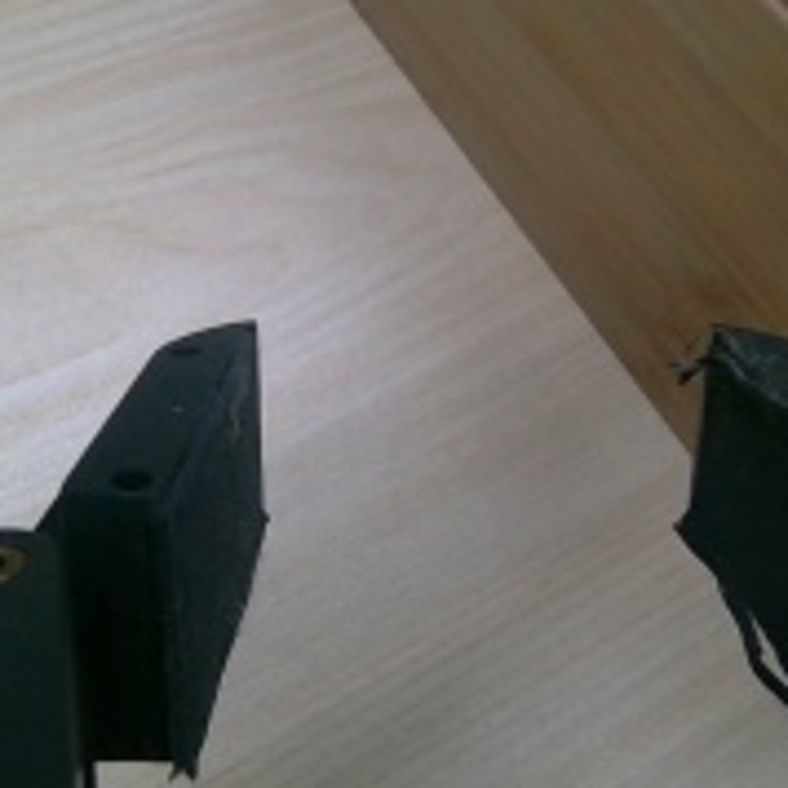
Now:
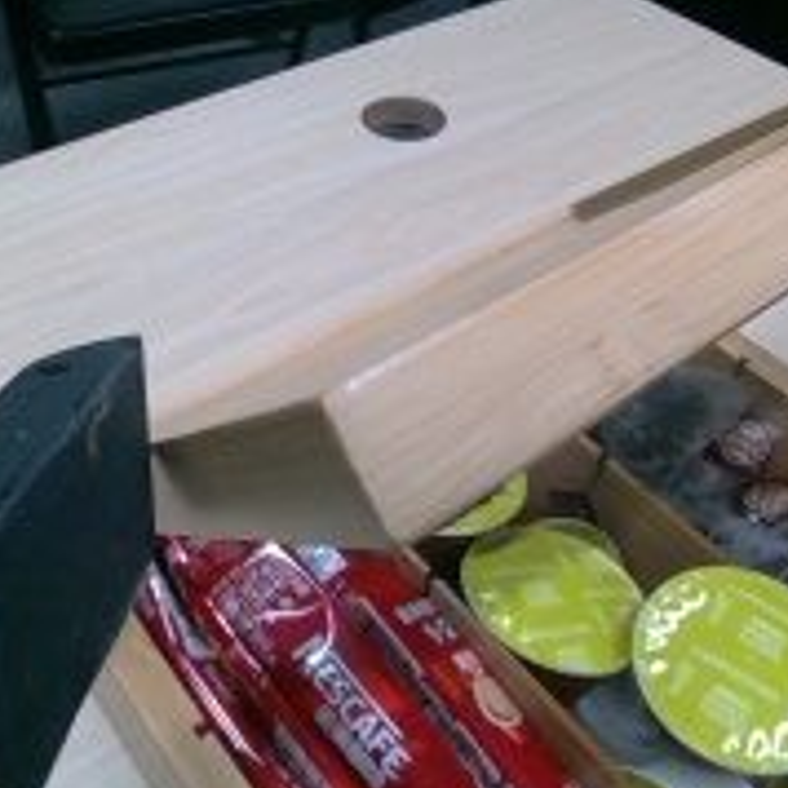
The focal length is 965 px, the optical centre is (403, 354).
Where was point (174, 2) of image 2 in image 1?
out of view
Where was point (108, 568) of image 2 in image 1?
on the gripper
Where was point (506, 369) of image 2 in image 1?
moved
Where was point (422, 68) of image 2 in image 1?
out of view
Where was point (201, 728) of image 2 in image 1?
out of view
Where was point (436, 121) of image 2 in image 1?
out of view
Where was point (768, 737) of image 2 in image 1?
out of view
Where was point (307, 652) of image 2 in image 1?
out of view
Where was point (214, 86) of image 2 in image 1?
out of view
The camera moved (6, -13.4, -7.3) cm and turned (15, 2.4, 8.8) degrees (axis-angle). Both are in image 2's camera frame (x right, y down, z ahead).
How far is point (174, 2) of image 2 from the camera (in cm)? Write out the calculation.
Match in image 1: out of view, so can't triangulate
Depth ≈ 112.1 cm
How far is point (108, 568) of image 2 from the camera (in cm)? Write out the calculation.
Match in image 1: it moves with the camera, so can't triangulate
Depth ≈ 8.9 cm
